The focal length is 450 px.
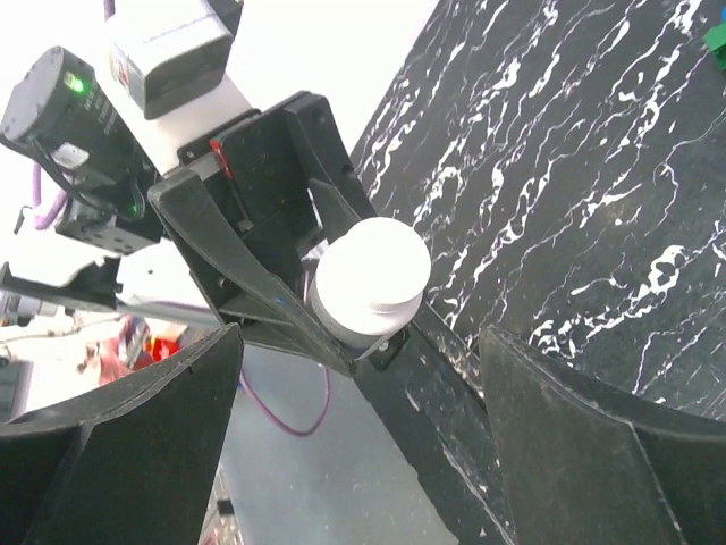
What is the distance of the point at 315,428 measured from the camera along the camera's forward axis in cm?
67.8

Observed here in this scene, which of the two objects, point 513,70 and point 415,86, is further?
point 415,86

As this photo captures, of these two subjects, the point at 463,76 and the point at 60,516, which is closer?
the point at 60,516

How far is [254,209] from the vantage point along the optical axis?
9.30 inches

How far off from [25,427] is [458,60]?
692 millimetres

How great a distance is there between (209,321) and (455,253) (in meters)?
0.32

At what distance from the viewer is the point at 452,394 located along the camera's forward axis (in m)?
0.52

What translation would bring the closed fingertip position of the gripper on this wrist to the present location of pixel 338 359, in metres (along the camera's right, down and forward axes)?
(-0.010, 0.019, 0.063)

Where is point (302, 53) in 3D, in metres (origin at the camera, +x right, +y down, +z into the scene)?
(-0.100, -0.362, 0.719)

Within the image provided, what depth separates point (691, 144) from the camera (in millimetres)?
387

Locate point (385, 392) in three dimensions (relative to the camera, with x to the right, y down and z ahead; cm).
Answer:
(2.9, 15.2, 58.9)

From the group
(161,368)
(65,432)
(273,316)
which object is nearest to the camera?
(65,432)

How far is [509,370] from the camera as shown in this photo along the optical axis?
0.12 metres

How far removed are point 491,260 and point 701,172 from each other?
0.21m

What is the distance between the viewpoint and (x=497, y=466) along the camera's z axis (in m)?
0.45

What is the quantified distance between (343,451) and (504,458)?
0.54 m

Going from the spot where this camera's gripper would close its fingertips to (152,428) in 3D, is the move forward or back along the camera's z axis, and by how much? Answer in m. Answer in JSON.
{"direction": "back", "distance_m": 0.063}

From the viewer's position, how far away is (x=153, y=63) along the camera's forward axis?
16.5 cm

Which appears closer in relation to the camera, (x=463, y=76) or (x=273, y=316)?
(x=273, y=316)

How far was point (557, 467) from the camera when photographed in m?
0.09

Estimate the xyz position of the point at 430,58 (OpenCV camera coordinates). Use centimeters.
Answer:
(10.5, -34.1, 69.2)

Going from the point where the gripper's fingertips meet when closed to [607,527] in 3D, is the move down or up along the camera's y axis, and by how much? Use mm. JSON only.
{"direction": "down", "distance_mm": 21}

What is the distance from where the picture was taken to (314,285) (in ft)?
0.69

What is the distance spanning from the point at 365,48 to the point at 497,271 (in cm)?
48.3

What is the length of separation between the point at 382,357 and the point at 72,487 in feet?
1.82

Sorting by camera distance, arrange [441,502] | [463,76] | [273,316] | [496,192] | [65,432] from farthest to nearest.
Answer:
[463,76] > [496,192] > [441,502] > [273,316] > [65,432]

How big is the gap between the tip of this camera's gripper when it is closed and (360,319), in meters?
0.04
